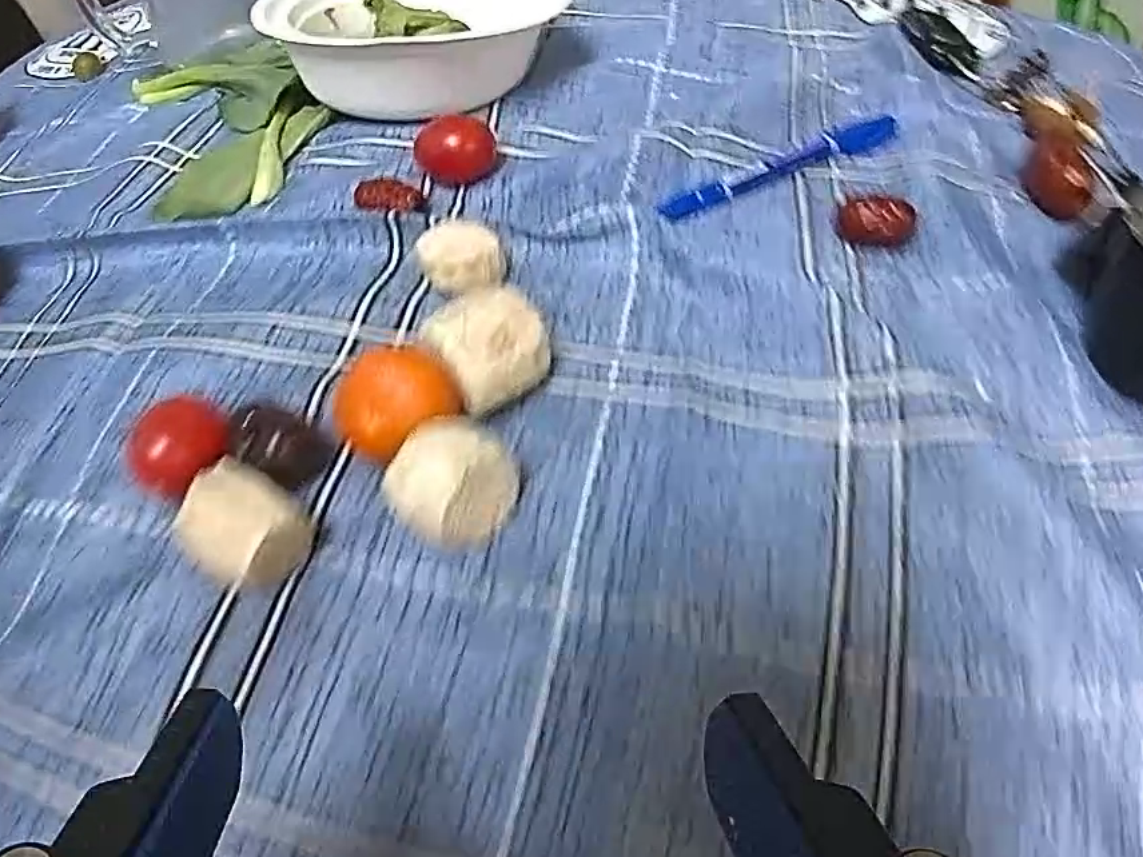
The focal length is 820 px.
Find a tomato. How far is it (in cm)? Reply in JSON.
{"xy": [176, 441], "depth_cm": 21.7}
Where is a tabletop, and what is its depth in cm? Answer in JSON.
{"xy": [751, 608], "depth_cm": 18.6}
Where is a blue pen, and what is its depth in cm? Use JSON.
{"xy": [777, 167], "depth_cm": 29.2}
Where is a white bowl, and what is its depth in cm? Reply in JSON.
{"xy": [417, 80], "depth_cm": 32.4}
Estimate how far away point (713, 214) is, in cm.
28.5
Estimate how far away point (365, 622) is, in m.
0.20
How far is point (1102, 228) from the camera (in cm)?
21.5
